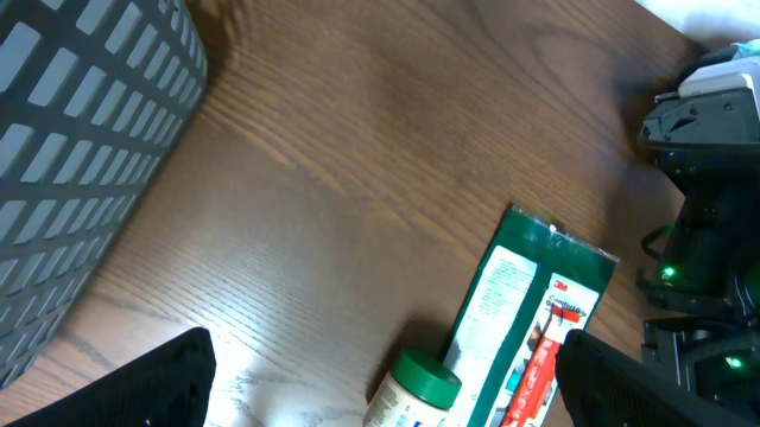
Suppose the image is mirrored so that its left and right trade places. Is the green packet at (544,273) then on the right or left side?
left
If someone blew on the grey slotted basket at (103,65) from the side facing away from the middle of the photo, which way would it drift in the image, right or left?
right
